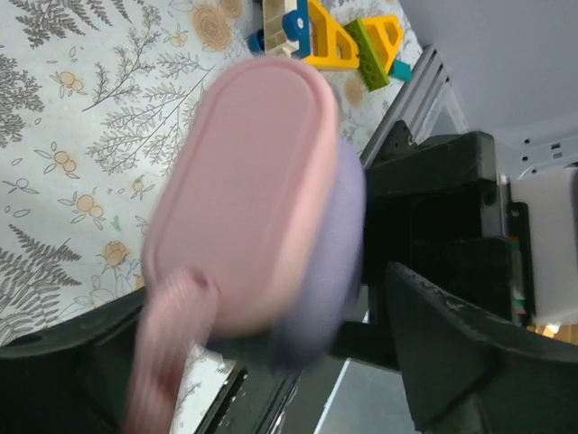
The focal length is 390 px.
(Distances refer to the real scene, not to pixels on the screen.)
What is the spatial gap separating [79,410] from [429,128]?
2.254 ft

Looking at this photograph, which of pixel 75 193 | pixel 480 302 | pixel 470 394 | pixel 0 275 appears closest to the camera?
pixel 470 394

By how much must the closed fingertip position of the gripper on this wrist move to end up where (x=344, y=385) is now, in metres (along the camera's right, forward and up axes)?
(0.066, 0.317, -0.184)

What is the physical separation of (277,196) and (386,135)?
52.4 centimetres

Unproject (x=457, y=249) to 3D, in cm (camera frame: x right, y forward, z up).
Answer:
(7.2, 16.3, -1.4)

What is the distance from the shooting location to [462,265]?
0.160m

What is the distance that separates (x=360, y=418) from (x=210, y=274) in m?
0.477

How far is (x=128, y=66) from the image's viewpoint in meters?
0.327

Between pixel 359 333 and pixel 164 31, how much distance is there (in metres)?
0.318

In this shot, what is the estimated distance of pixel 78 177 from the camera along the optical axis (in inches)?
11.55

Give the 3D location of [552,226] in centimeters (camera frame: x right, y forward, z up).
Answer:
(10.1, 14.6, -0.4)

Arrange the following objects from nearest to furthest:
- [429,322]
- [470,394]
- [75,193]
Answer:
[470,394] → [429,322] → [75,193]

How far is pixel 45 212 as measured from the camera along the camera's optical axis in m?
0.278

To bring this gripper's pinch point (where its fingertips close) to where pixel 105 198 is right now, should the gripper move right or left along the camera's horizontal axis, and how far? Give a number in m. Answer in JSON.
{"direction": "left", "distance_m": 0.144}

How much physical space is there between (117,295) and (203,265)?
0.254 m

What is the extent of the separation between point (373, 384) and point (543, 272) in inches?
16.12

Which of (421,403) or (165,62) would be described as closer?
(421,403)

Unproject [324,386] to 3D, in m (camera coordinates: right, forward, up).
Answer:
(0.041, 0.442, -0.195)

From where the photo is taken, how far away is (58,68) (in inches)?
11.45

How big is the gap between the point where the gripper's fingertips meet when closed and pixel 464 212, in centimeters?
8.3

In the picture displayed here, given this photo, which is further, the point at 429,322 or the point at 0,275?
the point at 0,275

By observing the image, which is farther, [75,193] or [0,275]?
[75,193]

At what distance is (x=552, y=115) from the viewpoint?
68.8cm

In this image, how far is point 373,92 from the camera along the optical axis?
1.854ft

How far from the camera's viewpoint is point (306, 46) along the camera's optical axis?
410 millimetres

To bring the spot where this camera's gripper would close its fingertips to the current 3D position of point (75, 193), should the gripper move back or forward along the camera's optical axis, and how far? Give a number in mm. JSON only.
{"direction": "forward", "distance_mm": 143}

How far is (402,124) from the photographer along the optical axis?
59.0 cm
